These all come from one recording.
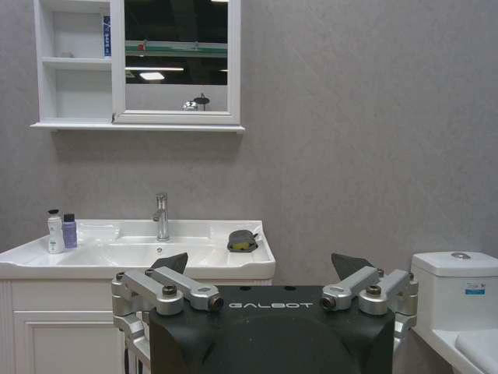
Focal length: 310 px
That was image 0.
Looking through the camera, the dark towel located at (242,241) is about 1067 mm away.
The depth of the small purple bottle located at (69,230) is 1060 mm.
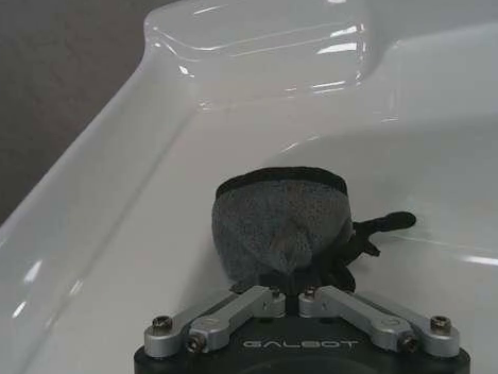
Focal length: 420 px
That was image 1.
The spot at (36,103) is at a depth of 563 mm.
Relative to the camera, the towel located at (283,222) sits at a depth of 210 mm.
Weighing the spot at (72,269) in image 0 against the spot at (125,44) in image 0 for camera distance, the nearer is the spot at (72,269) in image 0.
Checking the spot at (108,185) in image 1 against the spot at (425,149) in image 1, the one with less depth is the spot at (425,149) in image 1.
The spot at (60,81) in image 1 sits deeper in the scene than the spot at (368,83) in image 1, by 219 mm.
